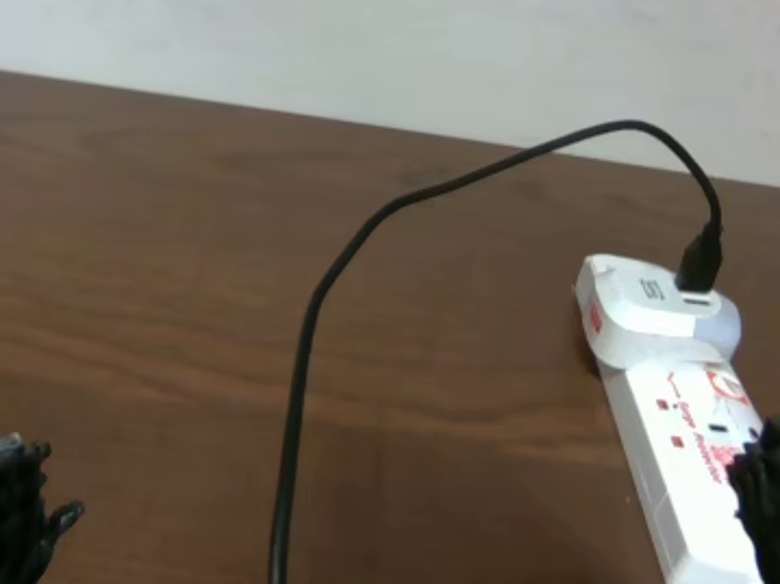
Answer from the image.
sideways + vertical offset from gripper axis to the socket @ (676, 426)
Right by 13.1 cm and down by 13.2 cm.
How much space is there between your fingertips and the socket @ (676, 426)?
25.5 cm.
